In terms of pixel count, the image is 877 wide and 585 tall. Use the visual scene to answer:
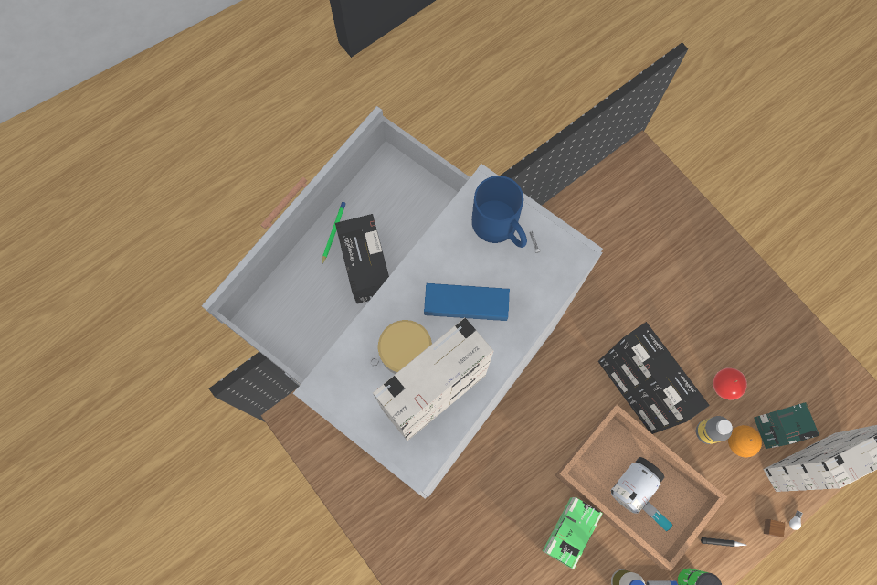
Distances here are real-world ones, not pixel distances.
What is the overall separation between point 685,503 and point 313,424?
2.801 ft

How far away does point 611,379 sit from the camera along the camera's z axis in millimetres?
1826

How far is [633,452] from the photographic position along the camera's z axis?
1.784 m

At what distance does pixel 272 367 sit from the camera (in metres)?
1.561

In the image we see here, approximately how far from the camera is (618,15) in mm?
3179

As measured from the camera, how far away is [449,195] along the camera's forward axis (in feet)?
4.760

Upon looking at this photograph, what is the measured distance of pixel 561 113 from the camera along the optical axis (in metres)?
3.063

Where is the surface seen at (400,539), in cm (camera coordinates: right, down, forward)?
(-8.4, 54.5, 173.7)

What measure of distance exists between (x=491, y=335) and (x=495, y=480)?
2.018 ft

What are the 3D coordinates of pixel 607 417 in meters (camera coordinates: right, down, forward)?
(0.373, 0.274, 1.733)

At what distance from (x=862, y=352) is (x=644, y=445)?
1471 millimetres

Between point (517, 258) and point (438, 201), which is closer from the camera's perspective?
point (517, 258)

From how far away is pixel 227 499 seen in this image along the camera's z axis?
2679mm

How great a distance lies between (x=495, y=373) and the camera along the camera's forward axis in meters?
1.252

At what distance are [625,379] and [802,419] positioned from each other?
37.6 centimetres

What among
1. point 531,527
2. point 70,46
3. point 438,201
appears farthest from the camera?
point 70,46

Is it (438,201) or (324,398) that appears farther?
(438,201)

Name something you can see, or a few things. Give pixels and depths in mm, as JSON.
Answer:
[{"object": "mug", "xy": [498, 206], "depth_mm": 1323}, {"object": "box", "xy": [363, 256], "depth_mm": 1335}]
